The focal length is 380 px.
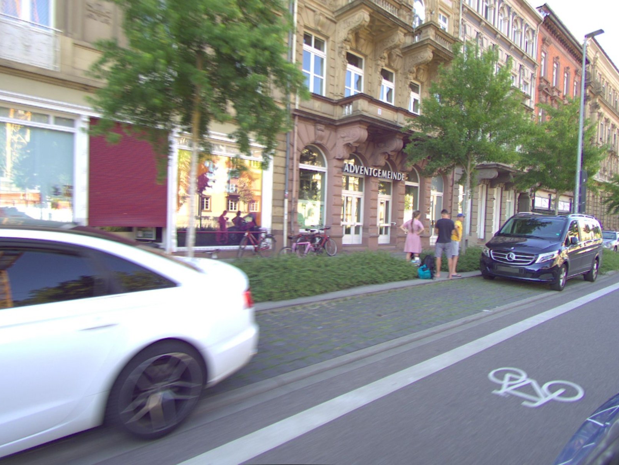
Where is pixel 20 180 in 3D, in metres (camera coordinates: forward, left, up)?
(8.56, 6.69, 1.15)

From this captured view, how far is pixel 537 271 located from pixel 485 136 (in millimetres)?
4982

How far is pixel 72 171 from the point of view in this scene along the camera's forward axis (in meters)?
9.28

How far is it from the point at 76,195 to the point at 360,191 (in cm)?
1095

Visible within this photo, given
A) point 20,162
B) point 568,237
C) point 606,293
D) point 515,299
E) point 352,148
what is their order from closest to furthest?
point 515,299
point 20,162
point 606,293
point 568,237
point 352,148

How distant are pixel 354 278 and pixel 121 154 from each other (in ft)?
22.5

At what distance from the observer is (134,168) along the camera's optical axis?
10.2 metres

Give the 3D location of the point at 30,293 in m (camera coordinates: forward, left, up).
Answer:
(3.34, 2.51, -0.53)

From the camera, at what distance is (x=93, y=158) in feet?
31.1

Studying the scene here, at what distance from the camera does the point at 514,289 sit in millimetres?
9281

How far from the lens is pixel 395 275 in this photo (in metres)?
9.25

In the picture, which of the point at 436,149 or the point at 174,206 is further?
the point at 436,149

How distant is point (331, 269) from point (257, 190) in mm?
5802

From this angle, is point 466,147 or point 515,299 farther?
point 466,147

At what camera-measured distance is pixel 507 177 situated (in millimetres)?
24151

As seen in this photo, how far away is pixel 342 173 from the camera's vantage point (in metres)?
15.9

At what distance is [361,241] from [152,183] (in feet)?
30.9

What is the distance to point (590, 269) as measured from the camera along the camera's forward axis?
11.8 meters

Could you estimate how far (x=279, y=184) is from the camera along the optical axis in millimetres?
13333

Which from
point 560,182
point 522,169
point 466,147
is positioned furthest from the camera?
point 522,169

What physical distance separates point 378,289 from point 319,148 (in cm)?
833

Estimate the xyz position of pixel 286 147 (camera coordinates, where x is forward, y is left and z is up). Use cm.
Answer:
(1341, 81, 288)
